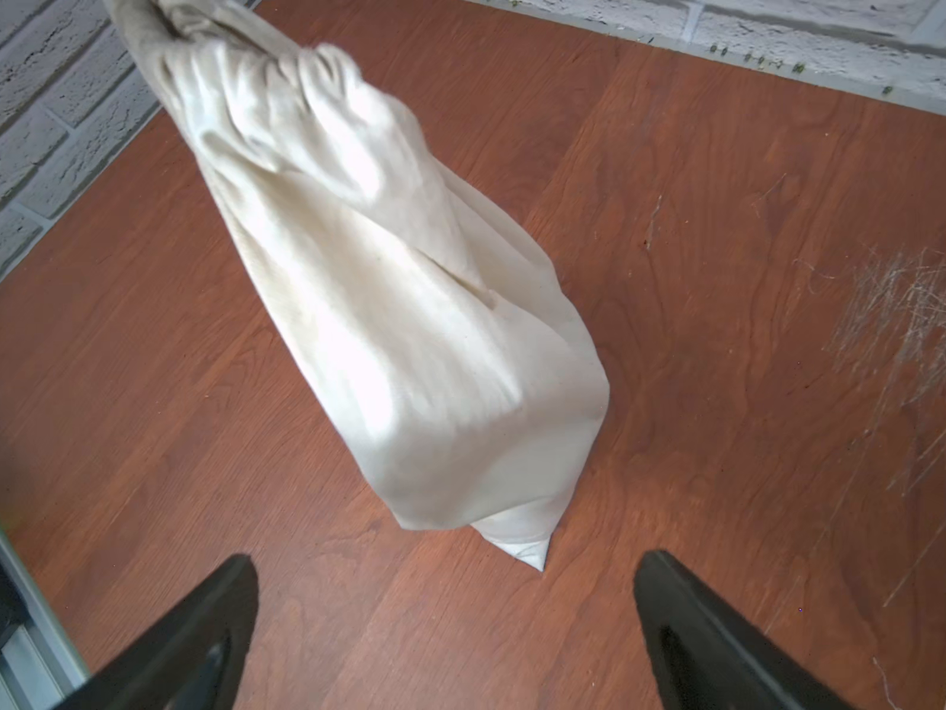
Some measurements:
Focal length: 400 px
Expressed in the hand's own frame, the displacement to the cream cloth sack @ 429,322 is six millimetres to the left, forty-seven millimetres up and thirty-three millimetres forward.
